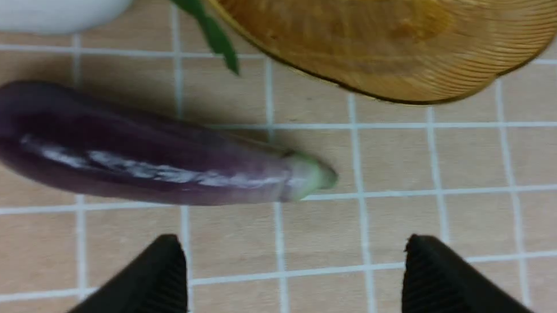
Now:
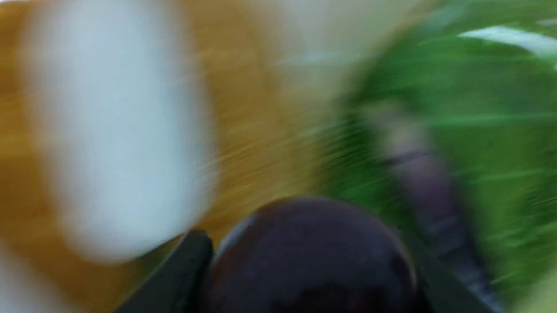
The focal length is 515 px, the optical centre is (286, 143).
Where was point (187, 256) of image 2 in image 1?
on the gripper
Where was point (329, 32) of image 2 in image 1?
out of view
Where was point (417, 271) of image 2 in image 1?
on the gripper
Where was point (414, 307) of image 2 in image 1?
on the gripper
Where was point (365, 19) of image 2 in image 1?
out of view
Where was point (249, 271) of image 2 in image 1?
on the gripper
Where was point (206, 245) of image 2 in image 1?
on the gripper
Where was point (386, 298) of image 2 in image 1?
on the gripper
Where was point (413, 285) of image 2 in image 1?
on the gripper
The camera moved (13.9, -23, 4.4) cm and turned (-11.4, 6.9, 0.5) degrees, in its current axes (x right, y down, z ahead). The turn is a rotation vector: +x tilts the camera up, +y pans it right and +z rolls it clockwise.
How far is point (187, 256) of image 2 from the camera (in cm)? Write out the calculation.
Match in image 1: it moves with the camera, so can't triangulate
Depth ~ 10.1 cm
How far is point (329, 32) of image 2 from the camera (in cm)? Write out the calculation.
Match in image 1: out of view, so can't triangulate
Depth ~ 30.5 cm
